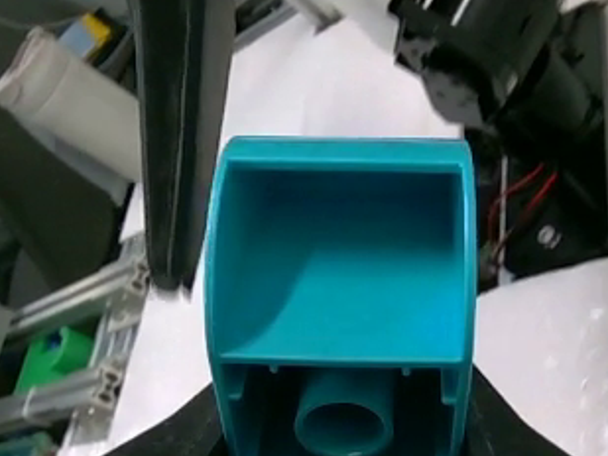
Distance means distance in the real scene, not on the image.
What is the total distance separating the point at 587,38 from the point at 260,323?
18.47 inches

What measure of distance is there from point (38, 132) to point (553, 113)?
1708mm

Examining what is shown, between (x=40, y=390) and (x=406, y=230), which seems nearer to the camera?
(x=406, y=230)

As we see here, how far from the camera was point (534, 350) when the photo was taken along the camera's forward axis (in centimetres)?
41.6

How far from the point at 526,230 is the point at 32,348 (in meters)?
0.65

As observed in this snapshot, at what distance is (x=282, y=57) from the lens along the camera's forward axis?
0.81 metres

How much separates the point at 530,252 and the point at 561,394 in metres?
0.09

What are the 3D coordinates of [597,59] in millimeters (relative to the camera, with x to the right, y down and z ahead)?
(188, -108, 483)

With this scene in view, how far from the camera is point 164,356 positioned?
70.2cm

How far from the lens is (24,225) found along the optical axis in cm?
180.4

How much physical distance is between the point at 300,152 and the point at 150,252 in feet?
0.11

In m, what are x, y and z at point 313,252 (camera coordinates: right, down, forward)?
(0.001, 0.003, 0.103)

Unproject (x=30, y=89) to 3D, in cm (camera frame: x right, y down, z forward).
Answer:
(-26.3, -13.4, 78.9)

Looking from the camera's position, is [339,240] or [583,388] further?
[583,388]

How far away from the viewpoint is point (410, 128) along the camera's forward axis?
23.84 inches

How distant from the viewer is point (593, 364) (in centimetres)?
38.4

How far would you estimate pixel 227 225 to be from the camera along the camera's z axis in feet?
0.34

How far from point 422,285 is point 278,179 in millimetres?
26

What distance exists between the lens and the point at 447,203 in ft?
0.34

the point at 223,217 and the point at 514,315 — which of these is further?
the point at 514,315

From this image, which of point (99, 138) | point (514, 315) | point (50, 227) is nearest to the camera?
point (514, 315)

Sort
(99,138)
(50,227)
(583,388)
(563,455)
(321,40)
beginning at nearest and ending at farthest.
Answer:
(563,455) → (583,388) → (321,40) → (99,138) → (50,227)

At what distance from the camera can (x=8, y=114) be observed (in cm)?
188.2
